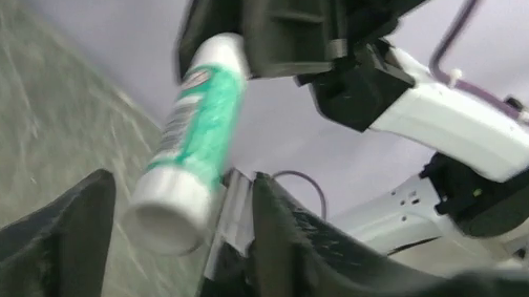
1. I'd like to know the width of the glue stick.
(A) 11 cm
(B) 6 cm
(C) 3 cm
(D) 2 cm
D
